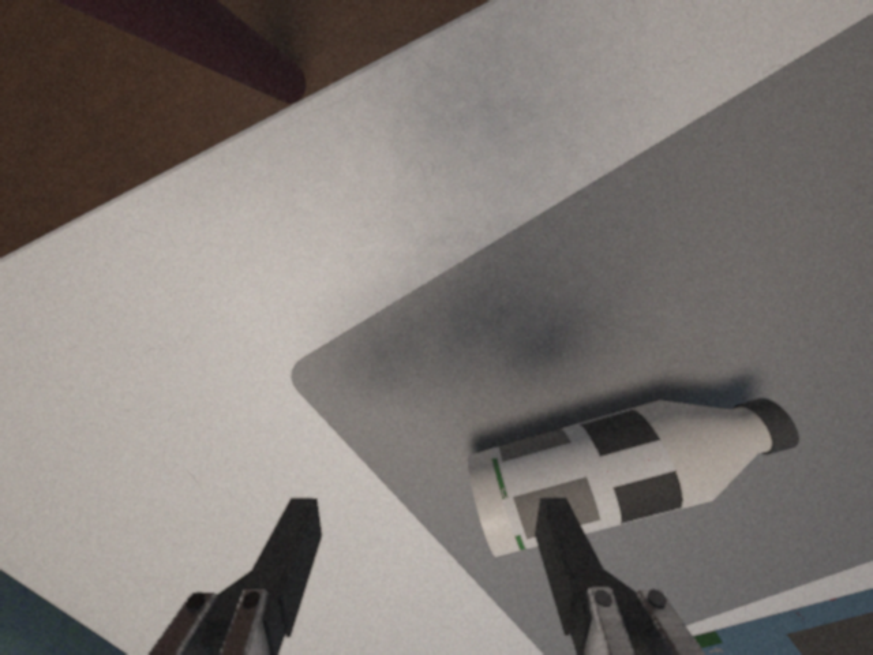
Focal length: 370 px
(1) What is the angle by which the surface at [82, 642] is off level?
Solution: approx. 90 degrees
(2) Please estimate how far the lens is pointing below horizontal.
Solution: approx. 66 degrees
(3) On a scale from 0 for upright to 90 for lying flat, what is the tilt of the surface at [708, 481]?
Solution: approx. 79 degrees
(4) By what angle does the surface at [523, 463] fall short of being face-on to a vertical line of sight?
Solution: approx. 80 degrees
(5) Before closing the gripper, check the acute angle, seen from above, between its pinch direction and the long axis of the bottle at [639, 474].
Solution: approx. 20 degrees
